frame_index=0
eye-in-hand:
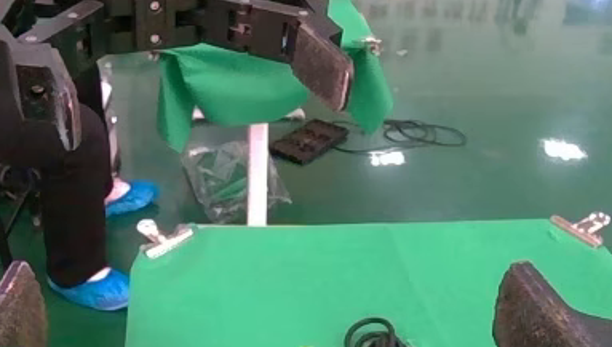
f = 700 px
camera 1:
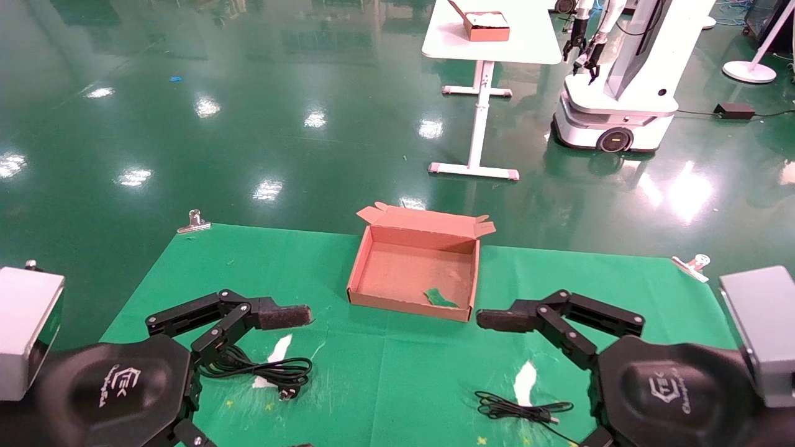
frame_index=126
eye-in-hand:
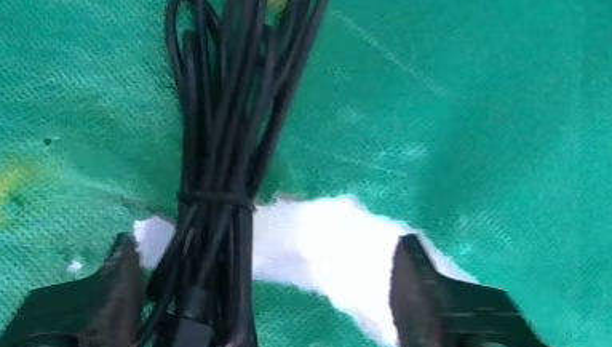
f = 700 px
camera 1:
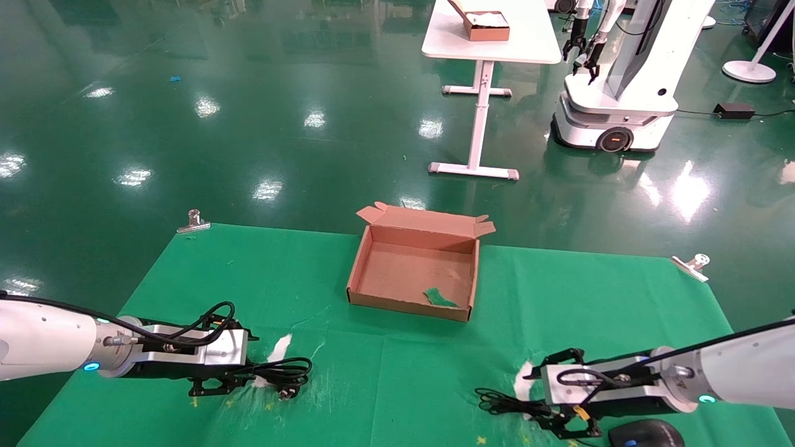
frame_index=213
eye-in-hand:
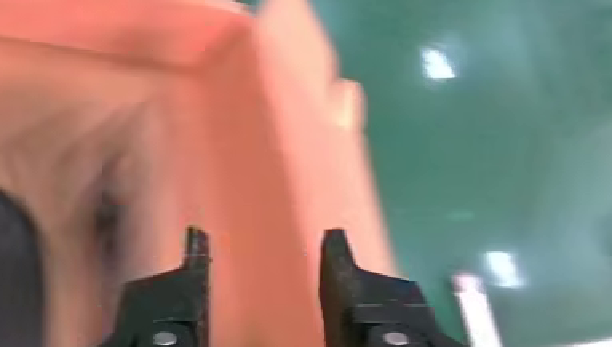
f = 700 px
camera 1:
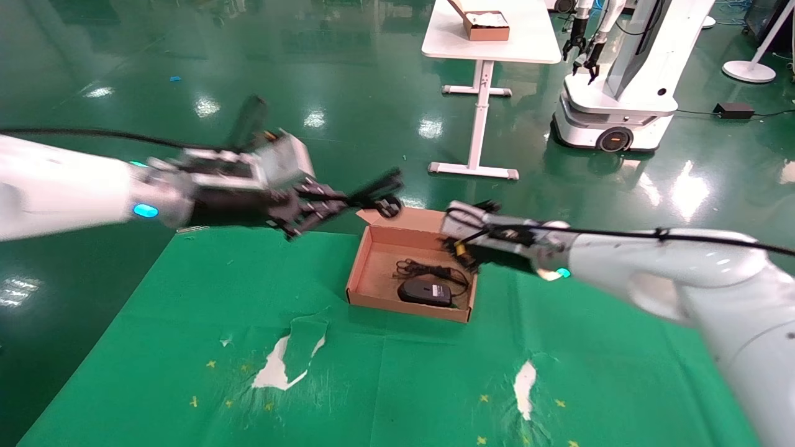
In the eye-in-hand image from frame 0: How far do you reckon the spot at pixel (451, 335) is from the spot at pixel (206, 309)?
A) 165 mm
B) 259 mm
B
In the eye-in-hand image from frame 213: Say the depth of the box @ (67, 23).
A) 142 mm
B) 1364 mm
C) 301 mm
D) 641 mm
C
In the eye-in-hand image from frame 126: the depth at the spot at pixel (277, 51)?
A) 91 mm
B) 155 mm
B
